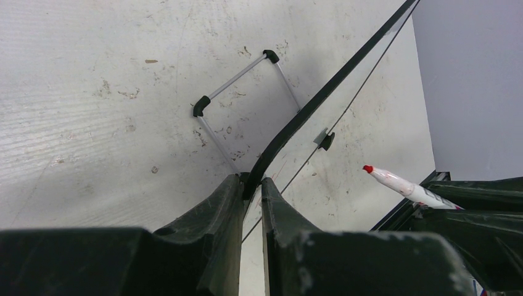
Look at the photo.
**Sideways, where's the white marker compared to the fingertips?
A) left: 8.9 cm
B) right: 8.9 cm**
B) right: 8.9 cm

**Depth to the white marker, please.
A) 25.7 cm
B) 14.9 cm**
B) 14.9 cm

